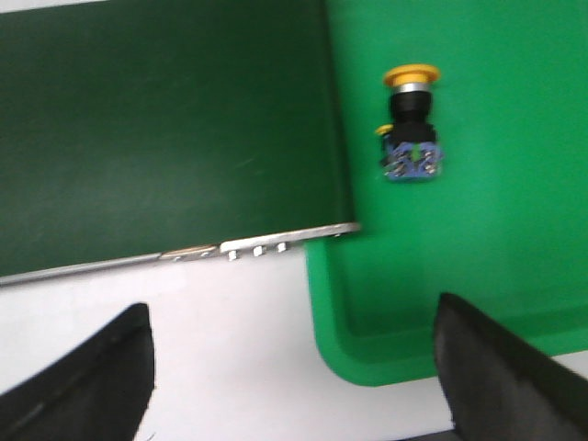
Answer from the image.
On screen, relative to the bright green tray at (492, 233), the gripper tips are lower.
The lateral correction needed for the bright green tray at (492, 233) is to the right.
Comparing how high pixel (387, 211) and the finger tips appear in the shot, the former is higher.
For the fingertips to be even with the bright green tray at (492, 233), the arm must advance 21 centimetres.
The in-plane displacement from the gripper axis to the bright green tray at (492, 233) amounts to 14 centimetres to the right and 6 centimetres down.
